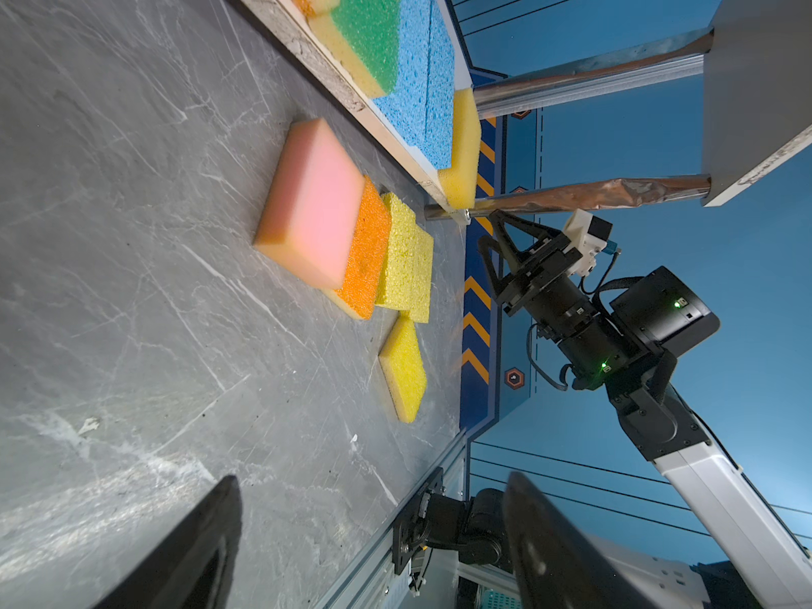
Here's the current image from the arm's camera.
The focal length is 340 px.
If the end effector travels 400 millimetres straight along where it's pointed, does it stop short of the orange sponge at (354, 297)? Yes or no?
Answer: no
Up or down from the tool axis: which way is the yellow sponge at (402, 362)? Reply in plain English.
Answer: In the gripper's own frame, the vertical direction toward the yellow sponge at (402, 362) is down.
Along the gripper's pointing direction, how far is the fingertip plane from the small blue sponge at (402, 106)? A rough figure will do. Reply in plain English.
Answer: The approach-axis offset between the TCP and the small blue sponge at (402, 106) is 222 millimetres.
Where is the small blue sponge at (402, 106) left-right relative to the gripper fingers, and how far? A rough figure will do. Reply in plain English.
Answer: The lateral move that lines the hand up with the small blue sponge at (402, 106) is 24 millimetres to the right.
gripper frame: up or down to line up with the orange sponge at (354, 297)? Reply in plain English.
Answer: In the gripper frame, pointing straight at the orange sponge at (354, 297) requires the gripper to move down.
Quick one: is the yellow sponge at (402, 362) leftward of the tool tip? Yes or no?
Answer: no
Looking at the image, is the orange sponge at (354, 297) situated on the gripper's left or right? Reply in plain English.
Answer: To line up with the orange sponge at (354, 297), the gripper must shift left.
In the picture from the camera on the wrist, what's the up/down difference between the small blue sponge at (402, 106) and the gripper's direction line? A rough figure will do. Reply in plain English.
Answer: In the gripper's frame, the small blue sponge at (402, 106) sits relative to its pointing line, up or down, at 93 millimetres up.
